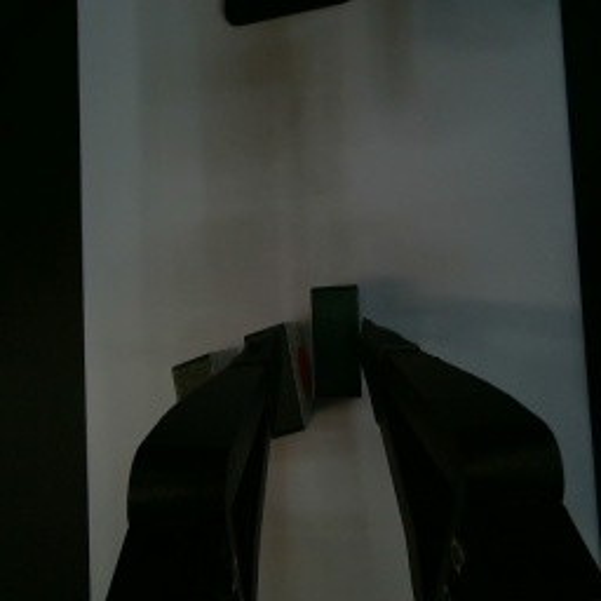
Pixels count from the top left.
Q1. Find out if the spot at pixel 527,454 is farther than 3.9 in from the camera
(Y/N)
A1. N.

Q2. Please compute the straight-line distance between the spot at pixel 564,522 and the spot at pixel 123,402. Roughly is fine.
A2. About 8 in, straight-line.

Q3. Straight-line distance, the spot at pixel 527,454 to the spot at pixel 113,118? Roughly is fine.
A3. Somewhere around 9 in.

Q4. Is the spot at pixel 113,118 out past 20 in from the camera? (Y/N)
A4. N.

